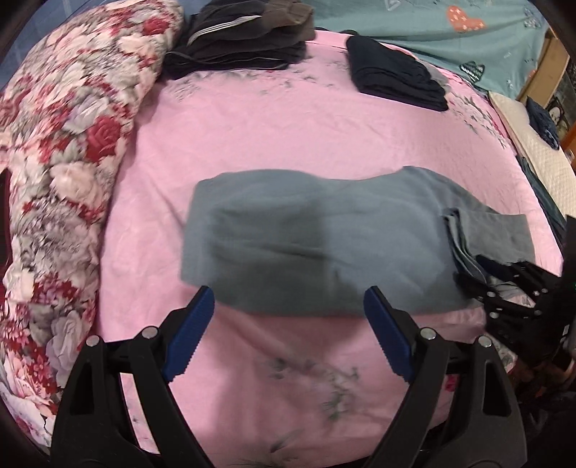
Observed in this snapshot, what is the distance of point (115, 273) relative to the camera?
0.606 feet

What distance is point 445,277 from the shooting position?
0.651 feet

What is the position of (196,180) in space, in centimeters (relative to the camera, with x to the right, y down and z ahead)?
(-10.6, -5.7, 23.7)

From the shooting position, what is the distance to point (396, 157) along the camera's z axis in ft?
0.91

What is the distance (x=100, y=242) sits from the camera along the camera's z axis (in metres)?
0.20

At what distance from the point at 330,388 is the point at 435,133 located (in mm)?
429

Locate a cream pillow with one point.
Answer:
[540, 166]

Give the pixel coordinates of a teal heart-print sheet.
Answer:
[449, 28]

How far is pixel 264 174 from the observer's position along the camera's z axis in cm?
23.0

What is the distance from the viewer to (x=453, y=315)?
0.18m

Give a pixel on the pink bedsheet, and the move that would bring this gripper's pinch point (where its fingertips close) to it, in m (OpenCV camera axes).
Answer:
(306, 136), offset (0.025, -0.158, 0.145)

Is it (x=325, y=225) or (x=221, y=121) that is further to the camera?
(x=221, y=121)

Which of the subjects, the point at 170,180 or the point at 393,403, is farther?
the point at 170,180

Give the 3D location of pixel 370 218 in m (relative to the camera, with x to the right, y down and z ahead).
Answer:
(0.087, -0.012, 0.222)

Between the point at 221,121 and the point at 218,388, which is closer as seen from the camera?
the point at 218,388

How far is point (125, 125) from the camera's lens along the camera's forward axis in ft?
0.73

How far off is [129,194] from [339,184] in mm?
258

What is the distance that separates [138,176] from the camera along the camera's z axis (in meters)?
0.24

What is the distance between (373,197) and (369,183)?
0.02 m

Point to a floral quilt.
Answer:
(64, 162)

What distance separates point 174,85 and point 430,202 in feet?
1.55
